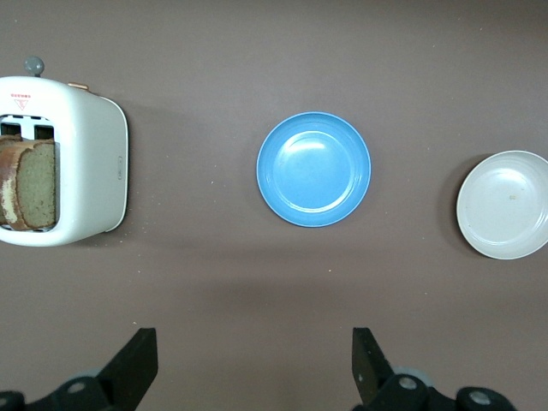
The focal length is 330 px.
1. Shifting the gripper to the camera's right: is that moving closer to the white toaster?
no
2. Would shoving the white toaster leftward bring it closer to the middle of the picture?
no
